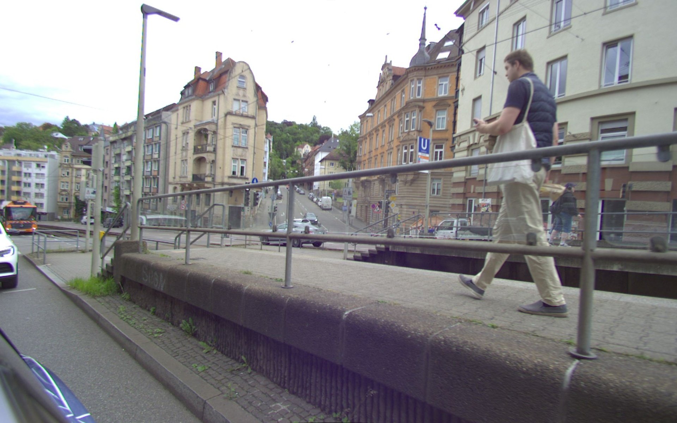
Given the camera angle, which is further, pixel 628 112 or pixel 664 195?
pixel 628 112

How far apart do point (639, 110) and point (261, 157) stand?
1622 inches

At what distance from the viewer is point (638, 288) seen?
7.74 meters

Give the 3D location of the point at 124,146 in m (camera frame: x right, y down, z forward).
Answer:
(-42.49, -12.68, 71.71)

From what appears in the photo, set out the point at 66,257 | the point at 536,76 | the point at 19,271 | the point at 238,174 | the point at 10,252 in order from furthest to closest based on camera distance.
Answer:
the point at 238,174 > the point at 66,257 > the point at 19,271 > the point at 10,252 > the point at 536,76

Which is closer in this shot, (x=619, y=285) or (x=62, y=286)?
(x=62, y=286)

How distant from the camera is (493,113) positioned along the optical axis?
8.01ft

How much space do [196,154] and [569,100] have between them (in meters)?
47.4

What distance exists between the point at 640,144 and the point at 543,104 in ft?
59.3

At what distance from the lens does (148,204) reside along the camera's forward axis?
60.3 meters

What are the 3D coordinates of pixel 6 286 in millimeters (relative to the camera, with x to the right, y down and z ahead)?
(-7064, 1591, 7598)

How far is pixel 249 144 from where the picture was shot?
42986 millimetres

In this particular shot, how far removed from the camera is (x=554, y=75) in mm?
2108

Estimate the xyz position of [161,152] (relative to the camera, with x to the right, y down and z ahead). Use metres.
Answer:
(-27.50, -9.06, 56.21)

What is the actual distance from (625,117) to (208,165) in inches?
1552

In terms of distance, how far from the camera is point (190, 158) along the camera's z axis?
46591 mm

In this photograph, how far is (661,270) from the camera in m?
6.94

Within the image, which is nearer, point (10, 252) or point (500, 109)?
point (500, 109)

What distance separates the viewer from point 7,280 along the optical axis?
25.5 ft

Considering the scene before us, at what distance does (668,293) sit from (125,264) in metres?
14.4

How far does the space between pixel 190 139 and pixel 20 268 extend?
128 feet

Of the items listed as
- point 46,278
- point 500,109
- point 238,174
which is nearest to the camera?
point 500,109

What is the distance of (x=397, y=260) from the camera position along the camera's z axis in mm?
11993
